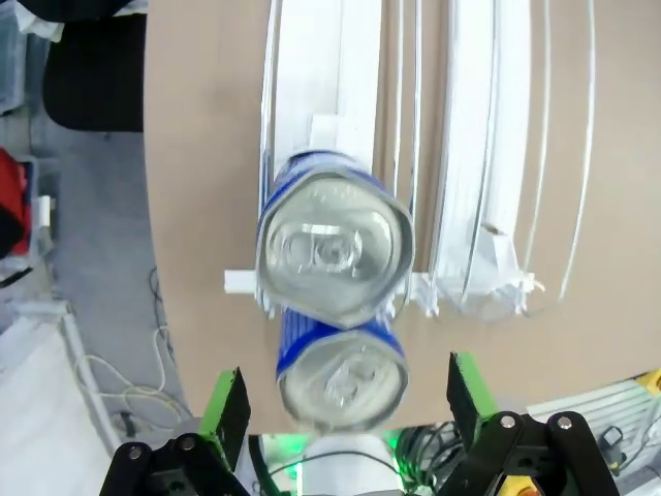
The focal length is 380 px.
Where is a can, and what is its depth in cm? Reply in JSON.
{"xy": [336, 248], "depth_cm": 12.1}
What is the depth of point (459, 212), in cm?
26.0
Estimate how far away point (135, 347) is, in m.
1.295
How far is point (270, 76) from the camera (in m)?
0.228
